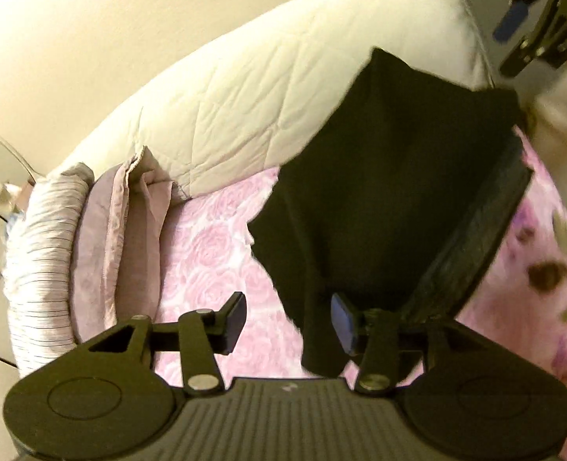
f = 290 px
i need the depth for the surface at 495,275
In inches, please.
Somewhere near 11.5 in.
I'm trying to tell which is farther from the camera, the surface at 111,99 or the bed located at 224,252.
The surface at 111,99 lies farther out.
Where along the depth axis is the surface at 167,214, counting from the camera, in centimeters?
Around 62.2 cm.
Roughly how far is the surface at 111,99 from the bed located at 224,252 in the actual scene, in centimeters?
That's roughly 51.0 cm.
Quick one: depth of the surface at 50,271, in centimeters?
Estimated at 37.2 cm.
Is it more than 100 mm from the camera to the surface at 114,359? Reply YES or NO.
NO
